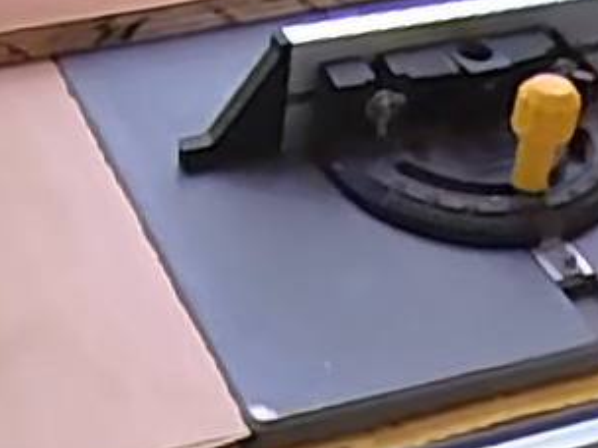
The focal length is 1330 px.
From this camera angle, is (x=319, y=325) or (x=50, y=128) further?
(x=50, y=128)

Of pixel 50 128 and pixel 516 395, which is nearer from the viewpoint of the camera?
pixel 516 395

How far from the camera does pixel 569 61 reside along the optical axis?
2.030 feet

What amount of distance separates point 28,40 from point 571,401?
0.301 meters

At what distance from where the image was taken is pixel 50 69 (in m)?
0.631

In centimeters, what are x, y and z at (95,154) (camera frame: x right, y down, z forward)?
(-9.1, -3.1, 58.6)

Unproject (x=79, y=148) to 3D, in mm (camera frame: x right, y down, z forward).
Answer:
(-99, -34, 590)

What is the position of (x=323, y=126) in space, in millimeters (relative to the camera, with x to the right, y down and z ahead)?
(10, -43, 591)

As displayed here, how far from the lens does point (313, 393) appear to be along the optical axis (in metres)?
0.494

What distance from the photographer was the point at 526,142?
56.3 cm

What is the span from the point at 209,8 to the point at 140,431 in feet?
0.911

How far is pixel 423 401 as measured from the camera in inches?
20.07

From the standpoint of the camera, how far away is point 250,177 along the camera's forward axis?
0.587m

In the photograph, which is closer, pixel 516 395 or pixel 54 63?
pixel 516 395

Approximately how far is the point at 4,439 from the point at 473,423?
0.586 feet

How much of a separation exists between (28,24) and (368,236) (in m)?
0.197

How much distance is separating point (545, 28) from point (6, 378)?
0.302 m

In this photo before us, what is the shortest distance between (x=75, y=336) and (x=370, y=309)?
4.70 inches

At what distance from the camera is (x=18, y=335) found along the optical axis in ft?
1.617

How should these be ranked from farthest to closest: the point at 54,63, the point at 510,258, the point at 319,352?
the point at 54,63 → the point at 510,258 → the point at 319,352

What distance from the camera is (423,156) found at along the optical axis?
0.587 meters

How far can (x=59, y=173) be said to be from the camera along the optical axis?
57.5cm

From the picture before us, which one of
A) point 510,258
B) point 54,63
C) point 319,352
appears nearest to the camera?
point 319,352
